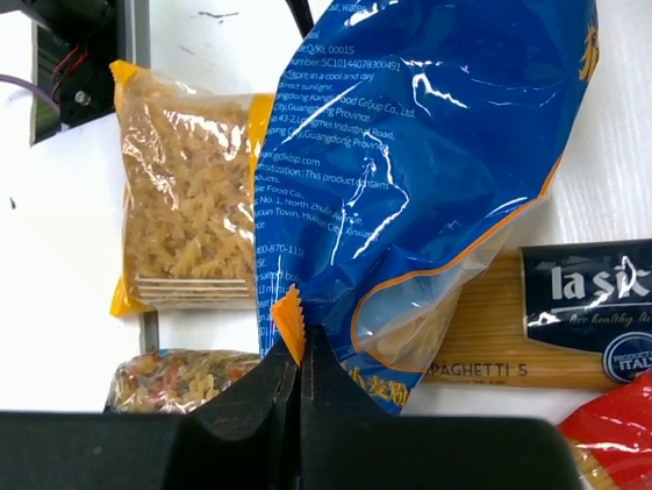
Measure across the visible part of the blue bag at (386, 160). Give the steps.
Actual size ≈ 9.0 cm
Edges: (272, 112), (516, 216)
Size in the image = √((516 - 272)² + (216 - 112)²) = 265 px
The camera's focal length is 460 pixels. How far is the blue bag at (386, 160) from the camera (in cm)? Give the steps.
Distance = focal length · actual size / size in the image = 460 · 9.0 / 265 = 15.6 cm
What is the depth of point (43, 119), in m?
0.432
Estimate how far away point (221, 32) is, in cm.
37.7
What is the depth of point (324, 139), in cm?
15.2
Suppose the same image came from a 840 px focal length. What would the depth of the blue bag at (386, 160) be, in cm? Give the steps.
Distance = focal length · actual size / size in the image = 840 · 9.0 / 265 = 28.5 cm
